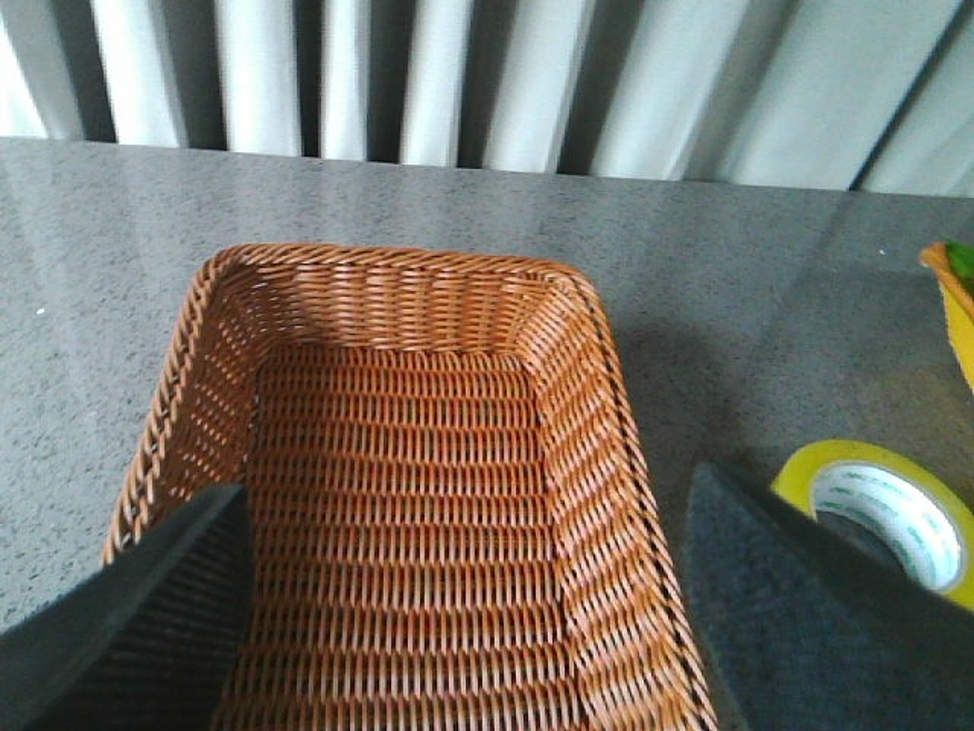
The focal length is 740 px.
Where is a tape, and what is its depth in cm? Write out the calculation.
Location: (863, 483)
Opposite edges: (878, 537), (921, 468)
Size in pixels = √((921 − 878)² + (537 − 468)²) = 81 px
Real size ≈ 5.0 cm
Depth = focal length × real size / size in pixels = 740 × 5.0 / 81 = 45.7 cm
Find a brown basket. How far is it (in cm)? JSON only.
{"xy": [417, 414], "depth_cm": 44.8}
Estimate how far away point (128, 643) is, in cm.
7.2
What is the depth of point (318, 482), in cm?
40.7
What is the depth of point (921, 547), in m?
0.419
